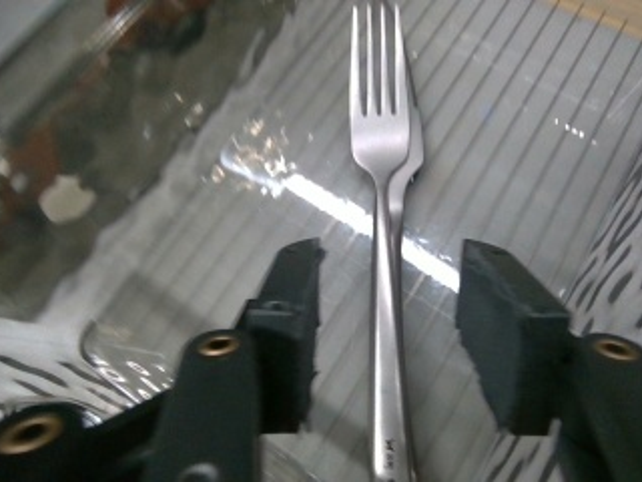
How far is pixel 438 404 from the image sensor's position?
0.146 m

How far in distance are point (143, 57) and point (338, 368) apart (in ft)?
0.410

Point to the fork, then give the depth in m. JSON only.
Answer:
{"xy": [378, 151], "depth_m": 0.173}

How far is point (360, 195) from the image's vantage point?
175 millimetres

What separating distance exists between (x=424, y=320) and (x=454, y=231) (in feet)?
0.119

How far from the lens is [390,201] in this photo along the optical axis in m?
0.169

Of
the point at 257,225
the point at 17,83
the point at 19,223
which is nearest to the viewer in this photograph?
the point at 17,83

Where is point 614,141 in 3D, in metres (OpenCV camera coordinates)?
(0.119, -0.040, 0.168)

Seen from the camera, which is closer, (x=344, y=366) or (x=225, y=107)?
(x=344, y=366)

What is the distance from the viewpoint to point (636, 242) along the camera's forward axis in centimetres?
12.0

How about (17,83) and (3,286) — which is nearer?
(17,83)

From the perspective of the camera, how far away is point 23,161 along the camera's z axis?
135mm

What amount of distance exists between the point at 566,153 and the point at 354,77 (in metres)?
0.093

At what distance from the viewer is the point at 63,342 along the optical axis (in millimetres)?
174

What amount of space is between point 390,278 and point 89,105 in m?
0.115

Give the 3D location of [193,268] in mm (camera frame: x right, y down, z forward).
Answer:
(-50, 11, 177)

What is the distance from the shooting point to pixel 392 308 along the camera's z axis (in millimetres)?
156

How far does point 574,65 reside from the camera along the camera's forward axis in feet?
0.598
